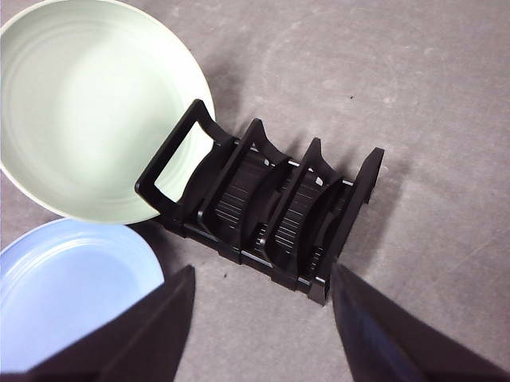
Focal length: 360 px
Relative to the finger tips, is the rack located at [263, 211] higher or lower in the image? higher
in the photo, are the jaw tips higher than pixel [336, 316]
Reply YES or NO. YES
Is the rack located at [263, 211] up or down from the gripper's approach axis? down
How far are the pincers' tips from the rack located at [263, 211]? ~8.6 inches
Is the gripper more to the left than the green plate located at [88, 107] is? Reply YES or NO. NO
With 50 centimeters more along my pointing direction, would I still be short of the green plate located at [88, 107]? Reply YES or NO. NO
